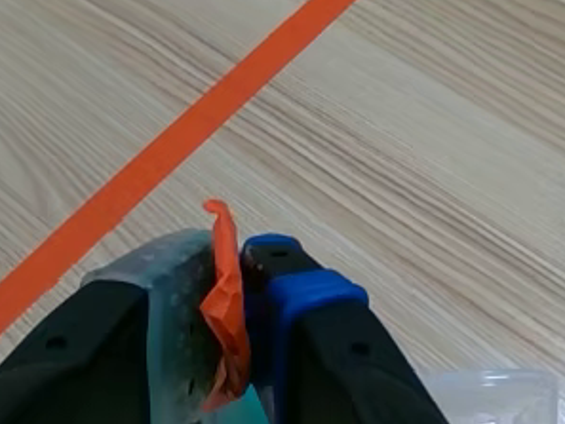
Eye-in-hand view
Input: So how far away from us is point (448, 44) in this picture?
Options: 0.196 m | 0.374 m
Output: 0.374 m
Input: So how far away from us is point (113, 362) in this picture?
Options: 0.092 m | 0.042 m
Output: 0.092 m
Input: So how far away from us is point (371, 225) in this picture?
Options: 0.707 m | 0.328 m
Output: 0.328 m
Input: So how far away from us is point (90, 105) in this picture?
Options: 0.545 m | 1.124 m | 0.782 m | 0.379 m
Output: 0.379 m
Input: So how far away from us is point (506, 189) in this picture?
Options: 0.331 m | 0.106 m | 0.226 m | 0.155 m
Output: 0.331 m
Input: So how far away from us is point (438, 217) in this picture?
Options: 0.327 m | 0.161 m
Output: 0.327 m
